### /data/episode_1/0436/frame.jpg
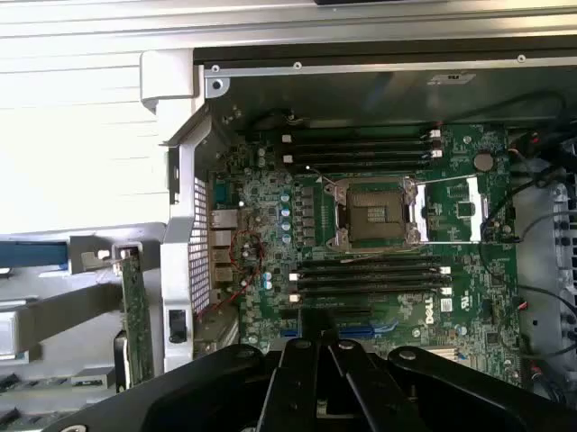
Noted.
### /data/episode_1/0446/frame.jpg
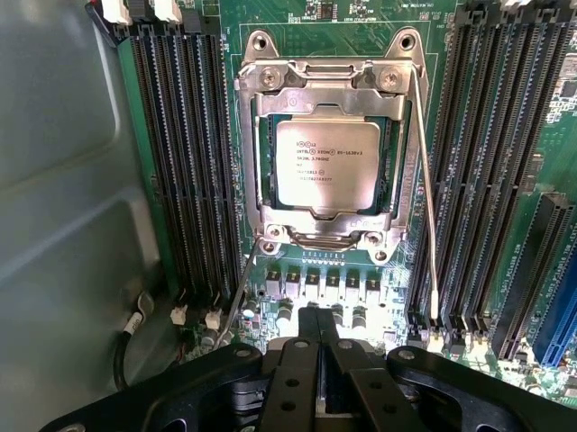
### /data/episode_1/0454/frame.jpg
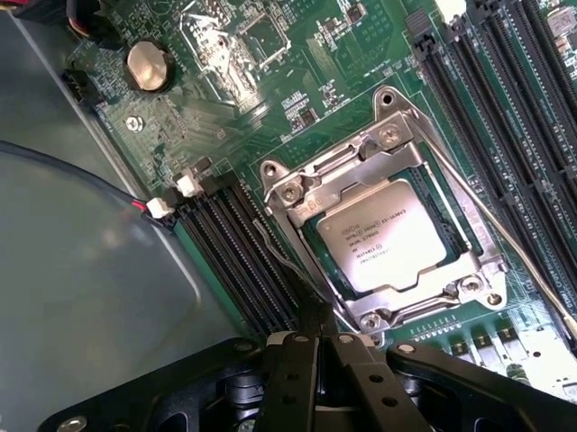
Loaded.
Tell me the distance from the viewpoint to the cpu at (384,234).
About 14.7 cm
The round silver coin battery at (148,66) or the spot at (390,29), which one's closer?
The spot at (390,29)
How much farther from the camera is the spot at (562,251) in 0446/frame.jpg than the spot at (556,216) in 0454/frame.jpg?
2.9 cm
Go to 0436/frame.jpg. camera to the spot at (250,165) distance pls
About 37.0 cm
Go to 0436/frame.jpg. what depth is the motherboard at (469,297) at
About 36.4 cm
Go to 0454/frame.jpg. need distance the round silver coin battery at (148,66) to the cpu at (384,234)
About 12.5 cm
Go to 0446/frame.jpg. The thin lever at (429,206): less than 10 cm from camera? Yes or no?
No
